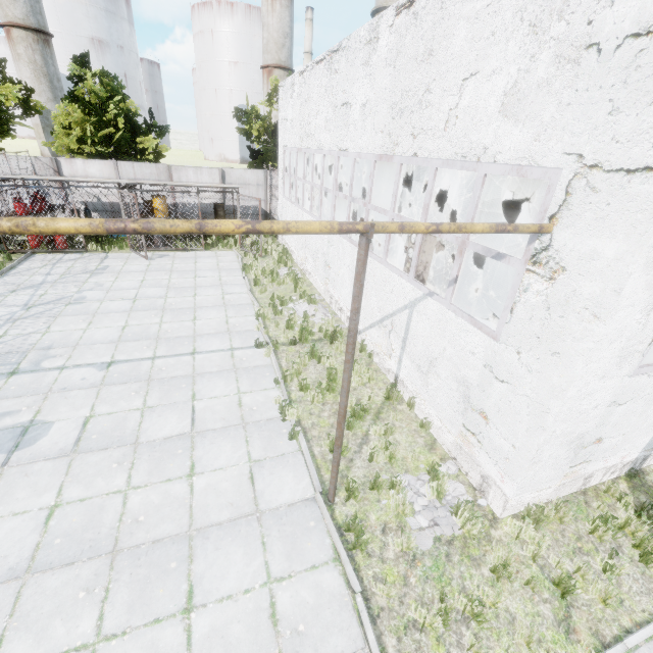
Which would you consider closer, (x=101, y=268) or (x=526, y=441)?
(x=526, y=441)

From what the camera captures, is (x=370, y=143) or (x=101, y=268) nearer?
(x=370, y=143)

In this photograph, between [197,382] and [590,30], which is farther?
[197,382]

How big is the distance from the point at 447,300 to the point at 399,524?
397 cm

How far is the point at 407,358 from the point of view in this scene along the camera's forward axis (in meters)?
7.66

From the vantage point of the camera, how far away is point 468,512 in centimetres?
515

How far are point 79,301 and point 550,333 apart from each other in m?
13.3

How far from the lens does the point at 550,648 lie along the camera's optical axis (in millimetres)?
4020

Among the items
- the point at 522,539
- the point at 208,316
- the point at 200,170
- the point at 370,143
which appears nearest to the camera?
the point at 522,539

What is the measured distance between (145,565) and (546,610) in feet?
17.9

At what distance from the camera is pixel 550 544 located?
5.04 meters

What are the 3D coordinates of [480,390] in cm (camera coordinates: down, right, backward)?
(109, 263, -560)

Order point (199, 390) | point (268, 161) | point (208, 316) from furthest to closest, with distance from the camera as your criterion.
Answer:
point (268, 161) > point (208, 316) > point (199, 390)

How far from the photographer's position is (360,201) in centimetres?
929

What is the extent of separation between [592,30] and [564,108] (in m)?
0.72

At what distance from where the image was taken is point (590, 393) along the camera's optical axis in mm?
4383

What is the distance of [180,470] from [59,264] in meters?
13.3

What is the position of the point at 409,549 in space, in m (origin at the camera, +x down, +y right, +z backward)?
(3.32, 1.24, -4.86)

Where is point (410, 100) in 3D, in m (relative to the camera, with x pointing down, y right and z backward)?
(-4.61, 1.72, -6.66)

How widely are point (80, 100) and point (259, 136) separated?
10.8 meters

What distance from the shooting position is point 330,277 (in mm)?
12148

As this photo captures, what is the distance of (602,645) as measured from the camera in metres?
4.08

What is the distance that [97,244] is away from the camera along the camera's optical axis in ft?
53.1
